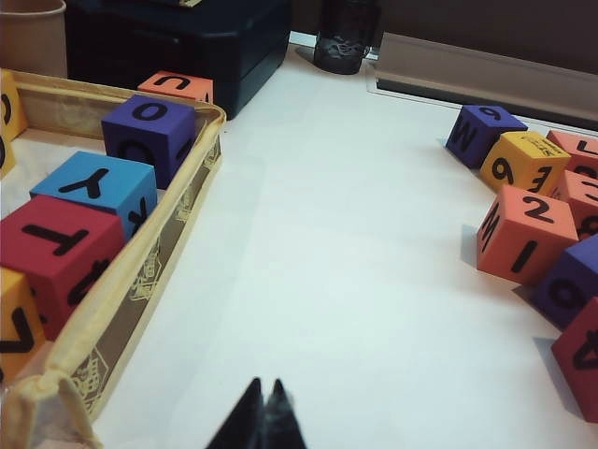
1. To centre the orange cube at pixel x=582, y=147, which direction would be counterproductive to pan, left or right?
left
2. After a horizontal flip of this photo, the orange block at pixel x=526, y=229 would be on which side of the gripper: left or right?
left
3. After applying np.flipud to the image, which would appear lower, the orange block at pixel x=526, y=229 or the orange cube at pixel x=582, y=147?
the orange cube
